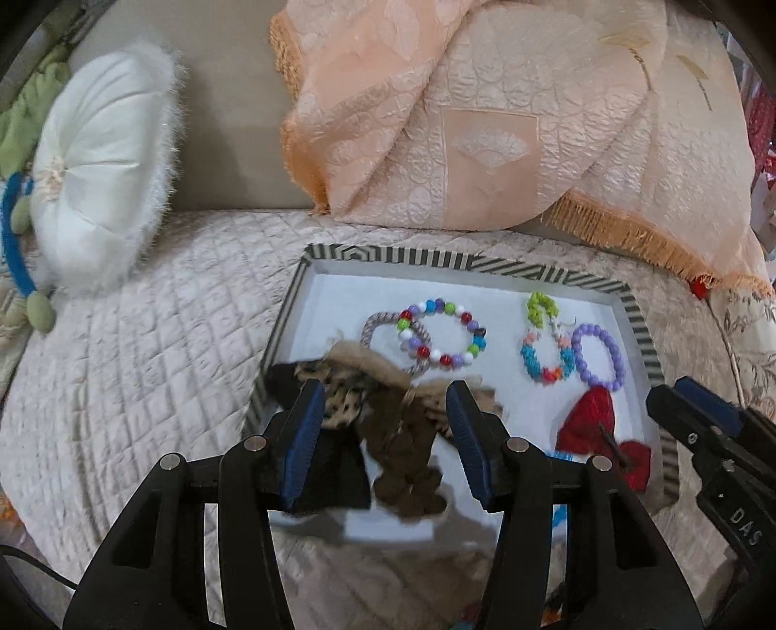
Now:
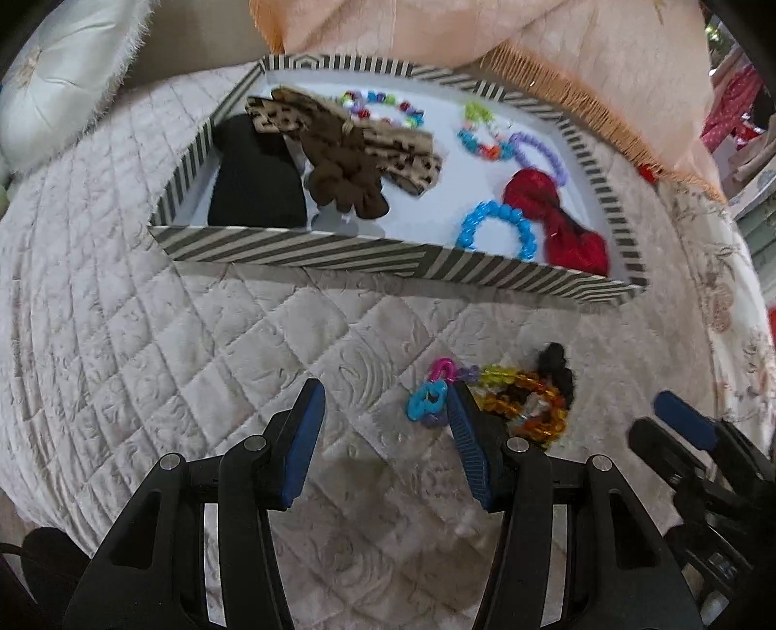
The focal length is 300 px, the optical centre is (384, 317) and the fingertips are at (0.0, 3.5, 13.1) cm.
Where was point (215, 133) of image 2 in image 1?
[266, 383]
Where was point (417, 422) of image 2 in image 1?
out of view
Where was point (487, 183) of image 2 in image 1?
[544, 424]
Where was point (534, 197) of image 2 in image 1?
[587, 436]
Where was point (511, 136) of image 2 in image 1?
[574, 335]
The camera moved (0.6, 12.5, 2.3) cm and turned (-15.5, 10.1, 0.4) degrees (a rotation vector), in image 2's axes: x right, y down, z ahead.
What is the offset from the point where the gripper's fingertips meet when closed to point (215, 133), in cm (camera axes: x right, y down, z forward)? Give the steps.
Match in image 1: (266, 383)
Lens distortion: too large to triangulate
Depth by eye ≈ 15.5 cm
Right of the camera ≈ -11.7 cm
Down from the camera ≈ -12.9 cm
From the fingertips = (right, down, depth) - fingertips = (-11.7, -12.9, 15.5) - (0.0, 3.5, 13.1) = (-11.7, -16.4, 2.4) cm
Between the fingers? no
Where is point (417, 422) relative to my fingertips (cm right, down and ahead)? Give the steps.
Match in image 1: out of view, so can't triangulate
Depth by eye ≈ 13.7 cm
Right of the camera ≈ 1.6 cm
Down from the camera ≈ 5.0 cm
From the fingertips = (right, down, depth) - fingertips = (1.6, 5.0, 13.7) - (0.0, 3.5, 13.1) = (1.6, 1.5, 0.6) cm
Between the fingers? maybe
